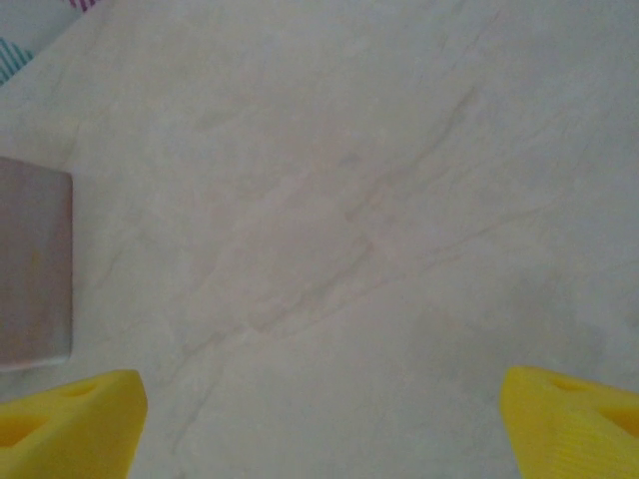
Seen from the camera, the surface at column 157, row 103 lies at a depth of 31.6 centimeters.
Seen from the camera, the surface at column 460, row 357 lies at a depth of 18.9 centimeters.
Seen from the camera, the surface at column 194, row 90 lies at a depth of 29.7 centimeters.
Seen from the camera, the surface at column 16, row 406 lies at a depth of 7.3 centimeters.
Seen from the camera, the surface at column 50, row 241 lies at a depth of 33.7 centimeters.
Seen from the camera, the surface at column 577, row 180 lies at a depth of 17.4 centimeters.
